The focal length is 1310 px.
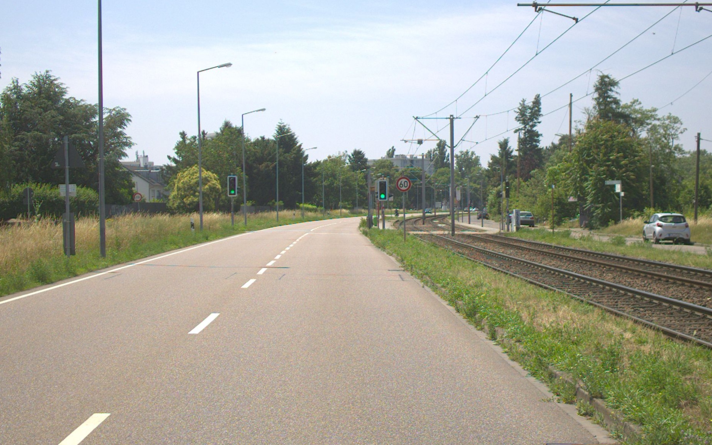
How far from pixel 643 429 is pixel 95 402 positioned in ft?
14.3

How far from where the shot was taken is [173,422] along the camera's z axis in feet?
30.9

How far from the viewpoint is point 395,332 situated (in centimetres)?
1646

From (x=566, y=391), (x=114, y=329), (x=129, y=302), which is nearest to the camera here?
(x=566, y=391)

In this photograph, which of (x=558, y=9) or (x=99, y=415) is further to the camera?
(x=558, y=9)

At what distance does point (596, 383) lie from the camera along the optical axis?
1018 centimetres

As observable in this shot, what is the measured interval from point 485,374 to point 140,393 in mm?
3345

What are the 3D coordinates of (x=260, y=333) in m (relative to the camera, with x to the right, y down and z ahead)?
(-1.16, 1.34, 16.08)

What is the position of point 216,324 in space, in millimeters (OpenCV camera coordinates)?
(-1833, 1332, 17243)

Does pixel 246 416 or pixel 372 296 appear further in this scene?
pixel 372 296

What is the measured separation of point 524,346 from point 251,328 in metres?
4.35

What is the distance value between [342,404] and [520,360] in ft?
11.8

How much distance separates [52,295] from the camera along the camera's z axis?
2296 centimetres

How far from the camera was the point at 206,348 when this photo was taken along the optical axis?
47.1 feet

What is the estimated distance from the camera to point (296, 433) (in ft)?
29.2

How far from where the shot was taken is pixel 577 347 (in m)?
12.9

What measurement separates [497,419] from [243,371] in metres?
3.42

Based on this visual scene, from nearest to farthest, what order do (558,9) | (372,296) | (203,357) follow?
(203,357)
(372,296)
(558,9)

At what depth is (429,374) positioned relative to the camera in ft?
40.4

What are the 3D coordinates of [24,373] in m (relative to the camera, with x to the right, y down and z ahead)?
(-3.05, 1.38, 12.11)

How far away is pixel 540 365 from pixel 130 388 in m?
3.72

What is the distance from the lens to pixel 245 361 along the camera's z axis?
42.7 feet

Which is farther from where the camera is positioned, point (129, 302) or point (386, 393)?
point (129, 302)
